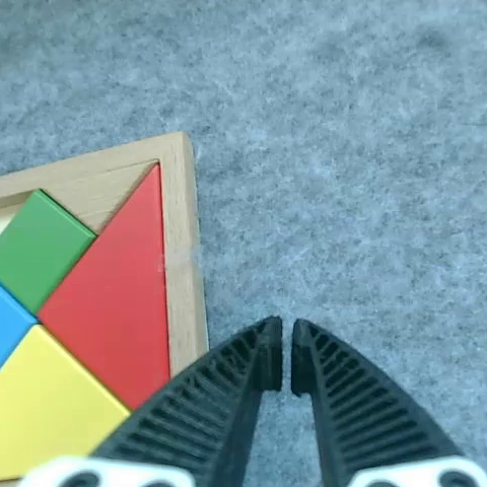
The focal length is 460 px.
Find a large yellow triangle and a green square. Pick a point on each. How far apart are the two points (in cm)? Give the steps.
Large yellow triangle: at (43, 410), depth ≈ 15.3 cm
Green square: at (43, 240), depth ≈ 16.9 cm
Gap across the image ≈ 5.7 cm
Depth gap = 16.9 − 15.3 = 1.6 cm
Distance = √(gap across the image² + depth gap²) = √(5.7² + 1.6²) = 5.9 cm
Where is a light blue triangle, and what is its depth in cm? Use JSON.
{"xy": [5, 322], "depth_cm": 16.4}
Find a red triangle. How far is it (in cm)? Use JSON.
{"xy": [107, 311], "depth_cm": 15.8}
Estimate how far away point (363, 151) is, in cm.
16.4
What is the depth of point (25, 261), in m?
0.168
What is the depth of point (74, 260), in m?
0.165
